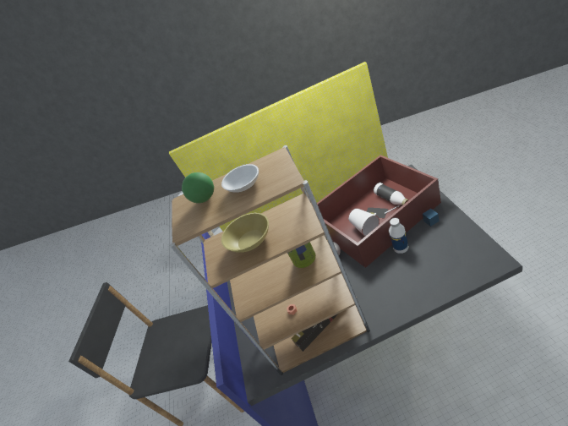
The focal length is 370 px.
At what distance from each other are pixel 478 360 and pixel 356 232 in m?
1.034

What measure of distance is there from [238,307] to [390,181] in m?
0.909

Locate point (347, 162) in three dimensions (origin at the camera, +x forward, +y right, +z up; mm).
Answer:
(1886, 330, 259)

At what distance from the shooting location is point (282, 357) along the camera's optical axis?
3.780 feet

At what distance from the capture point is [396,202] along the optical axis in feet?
4.650

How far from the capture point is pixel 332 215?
4.967 feet

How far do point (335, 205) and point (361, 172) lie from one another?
0.174m

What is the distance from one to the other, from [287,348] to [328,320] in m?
0.154

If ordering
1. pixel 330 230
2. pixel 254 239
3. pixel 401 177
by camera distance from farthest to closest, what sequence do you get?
pixel 401 177 > pixel 330 230 > pixel 254 239

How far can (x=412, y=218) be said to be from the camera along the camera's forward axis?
1315 millimetres

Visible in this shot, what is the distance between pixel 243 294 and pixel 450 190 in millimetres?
2204

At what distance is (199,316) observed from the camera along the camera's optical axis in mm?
2088

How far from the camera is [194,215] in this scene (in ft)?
2.654

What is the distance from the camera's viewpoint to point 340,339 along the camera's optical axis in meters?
1.119

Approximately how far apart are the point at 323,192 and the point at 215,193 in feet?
3.850

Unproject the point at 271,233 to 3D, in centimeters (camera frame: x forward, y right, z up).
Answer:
(90.3, -2.8, -5.0)

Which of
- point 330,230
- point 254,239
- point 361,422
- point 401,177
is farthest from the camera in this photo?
point 361,422

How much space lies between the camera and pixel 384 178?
1.588 metres

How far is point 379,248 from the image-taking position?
128.7cm

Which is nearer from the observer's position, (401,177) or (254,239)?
(254,239)

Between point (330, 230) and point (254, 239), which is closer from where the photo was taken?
point (254, 239)

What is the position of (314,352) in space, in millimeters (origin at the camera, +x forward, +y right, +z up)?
(1121, 92, -424)

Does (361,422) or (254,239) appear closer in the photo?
(254,239)
